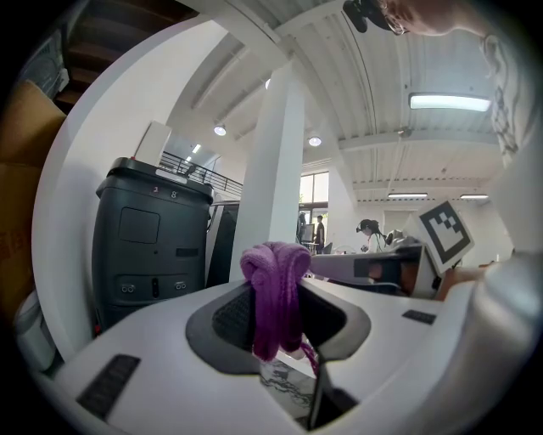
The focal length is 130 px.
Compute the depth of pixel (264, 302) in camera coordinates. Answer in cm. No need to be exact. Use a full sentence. Pixel (264, 302) appears at a camera distance of 9 cm.
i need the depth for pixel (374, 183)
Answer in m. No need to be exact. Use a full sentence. The estimated depth of pixel (374, 183) from the camera is 3.01 m.
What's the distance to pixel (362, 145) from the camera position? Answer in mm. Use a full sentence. From where the picture was taken, pixel (362, 145) is about 1684 mm away.
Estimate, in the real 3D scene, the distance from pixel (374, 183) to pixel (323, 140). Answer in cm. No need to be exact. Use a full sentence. The Euclidean distance from pixel (374, 183) to pixel (323, 140) measures 247 cm.
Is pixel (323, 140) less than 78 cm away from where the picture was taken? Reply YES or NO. NO.
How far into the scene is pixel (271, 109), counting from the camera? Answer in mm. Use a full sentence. The range from the camera to pixel (271, 109) is 646 mm.
